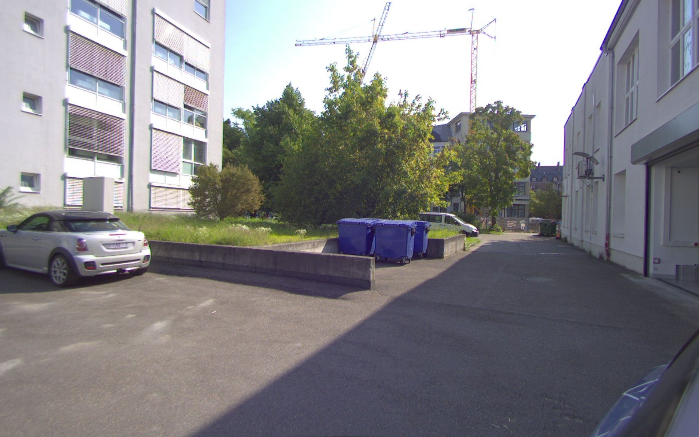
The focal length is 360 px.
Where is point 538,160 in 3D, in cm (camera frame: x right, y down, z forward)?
(2189, -584, 4082)

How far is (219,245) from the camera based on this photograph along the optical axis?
8400mm

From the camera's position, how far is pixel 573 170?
2399 centimetres

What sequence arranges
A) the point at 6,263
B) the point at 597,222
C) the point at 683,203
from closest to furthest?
the point at 6,263 < the point at 683,203 < the point at 597,222

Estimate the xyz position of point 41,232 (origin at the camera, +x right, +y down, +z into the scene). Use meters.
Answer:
(-6.02, 0.34, 7.17)

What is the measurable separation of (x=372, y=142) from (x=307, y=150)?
3.49m

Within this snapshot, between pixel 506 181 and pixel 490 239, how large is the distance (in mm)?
16285

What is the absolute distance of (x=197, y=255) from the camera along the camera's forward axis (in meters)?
8.71

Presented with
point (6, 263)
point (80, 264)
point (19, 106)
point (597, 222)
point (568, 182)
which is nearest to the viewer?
point (80, 264)

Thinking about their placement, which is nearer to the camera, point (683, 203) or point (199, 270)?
point (199, 270)

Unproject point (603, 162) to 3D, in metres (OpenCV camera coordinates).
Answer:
(11.37, -2.21, 15.91)

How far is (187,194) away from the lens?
22399 mm

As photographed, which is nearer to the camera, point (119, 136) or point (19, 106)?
point (19, 106)

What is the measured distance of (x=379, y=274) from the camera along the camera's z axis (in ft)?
29.6

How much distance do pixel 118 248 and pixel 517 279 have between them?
30.3 feet

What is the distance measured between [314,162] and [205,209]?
6286 millimetres

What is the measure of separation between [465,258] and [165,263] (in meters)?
9.63

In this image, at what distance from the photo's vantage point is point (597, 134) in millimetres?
17173

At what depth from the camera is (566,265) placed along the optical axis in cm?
1207

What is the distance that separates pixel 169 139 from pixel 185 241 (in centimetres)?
1441

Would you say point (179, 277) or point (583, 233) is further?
point (583, 233)

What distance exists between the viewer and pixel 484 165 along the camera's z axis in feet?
128

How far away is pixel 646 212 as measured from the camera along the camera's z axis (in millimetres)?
10732
